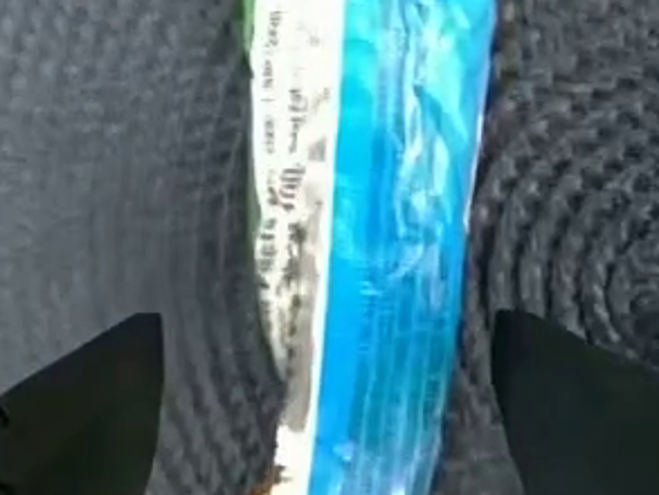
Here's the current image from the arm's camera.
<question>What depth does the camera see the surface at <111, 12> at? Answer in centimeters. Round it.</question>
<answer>12 cm, roughly.</answer>
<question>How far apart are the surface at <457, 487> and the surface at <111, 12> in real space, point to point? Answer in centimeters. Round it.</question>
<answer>roughly 10 cm</answer>
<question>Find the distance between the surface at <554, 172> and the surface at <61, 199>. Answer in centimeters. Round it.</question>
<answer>Around 8 cm.</answer>
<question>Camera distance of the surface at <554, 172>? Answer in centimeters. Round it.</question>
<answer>Looks like 12 cm.</answer>
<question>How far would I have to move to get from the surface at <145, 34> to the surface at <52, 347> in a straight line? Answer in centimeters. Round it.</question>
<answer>About 6 cm, straight-line.</answer>
